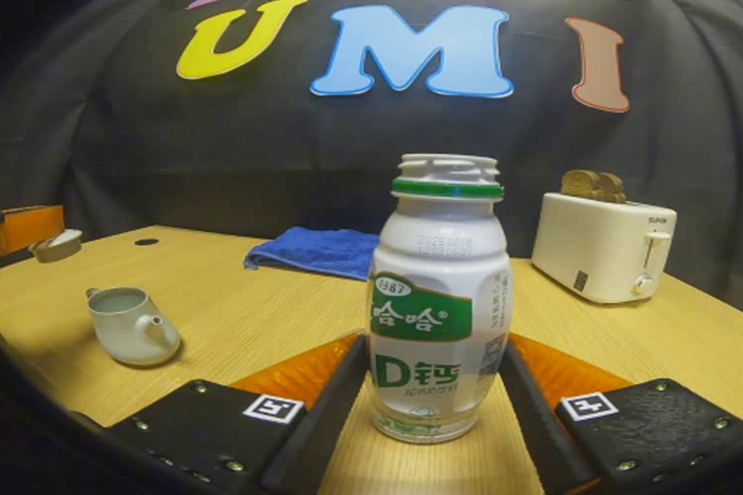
Q1. Which arrow key, right or left, moves a cursor on this image from the white toaster toward the bottle at 442,286?
A1. left

Q2. Would 'it's to the left of the white toaster' be a correct hint for locating the bottle at 442,286 in this photo?
A2. yes

Q3. Pulled directly away from the camera, would the white toaster lead the way ahead of the bottle at 442,286?
A3. yes

